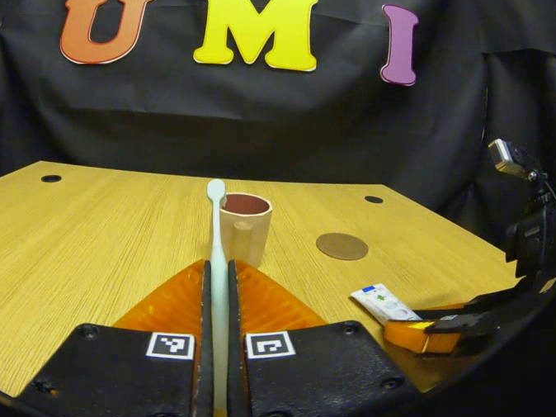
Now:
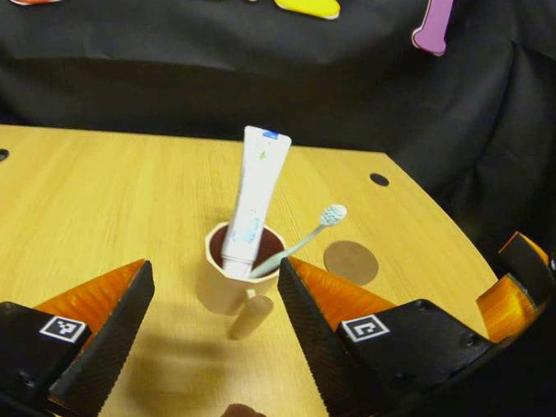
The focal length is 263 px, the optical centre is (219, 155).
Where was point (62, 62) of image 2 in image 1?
[109, 112]
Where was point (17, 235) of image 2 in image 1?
[67, 221]
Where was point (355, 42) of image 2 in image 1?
[332, 87]
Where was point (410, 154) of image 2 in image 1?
[406, 181]
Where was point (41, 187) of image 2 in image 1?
[89, 197]
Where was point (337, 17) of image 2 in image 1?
[315, 69]
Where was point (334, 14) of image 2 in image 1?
[312, 67]
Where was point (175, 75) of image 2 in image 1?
[196, 124]
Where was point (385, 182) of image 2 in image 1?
[379, 201]
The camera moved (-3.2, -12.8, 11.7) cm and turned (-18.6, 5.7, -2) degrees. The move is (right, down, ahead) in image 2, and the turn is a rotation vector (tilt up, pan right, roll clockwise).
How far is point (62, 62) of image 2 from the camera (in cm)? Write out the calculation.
Same point in image 1: (109, 112)
Lens distortion: too large to triangulate
Estimated depth ≈ 44.4 cm
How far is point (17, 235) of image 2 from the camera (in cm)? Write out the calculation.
Same point in image 1: (67, 221)
Lens distortion: too large to triangulate
Estimated depth ≈ 25.8 cm
